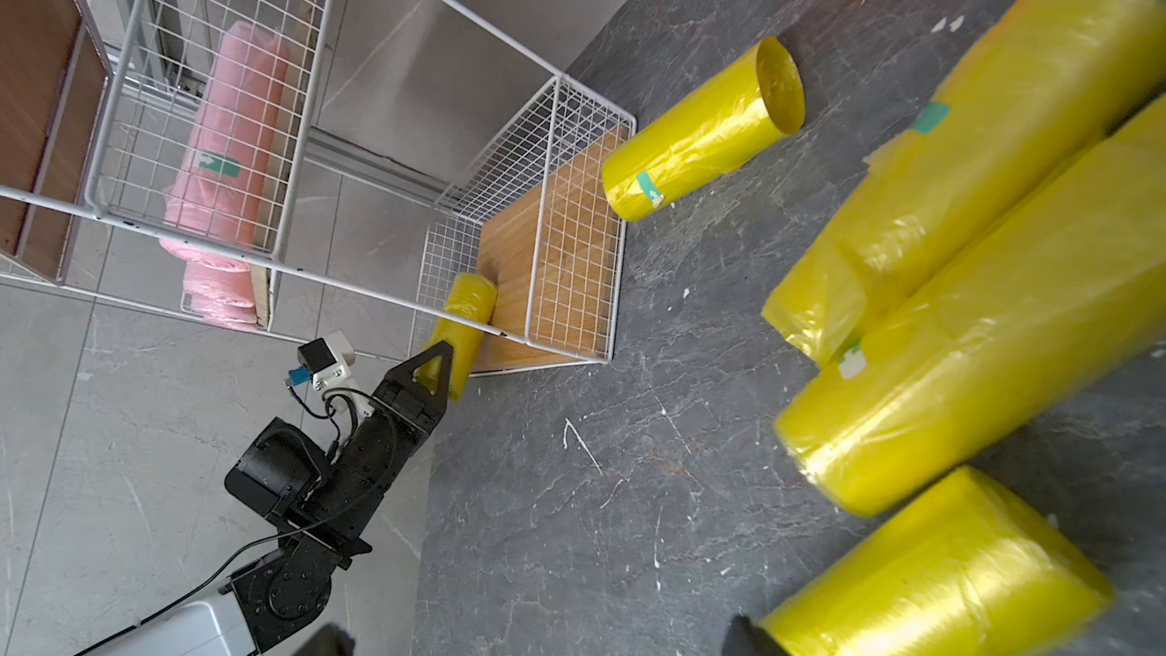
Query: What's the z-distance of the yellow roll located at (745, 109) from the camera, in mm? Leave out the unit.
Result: 261
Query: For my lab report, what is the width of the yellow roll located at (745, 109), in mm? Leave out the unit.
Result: 50
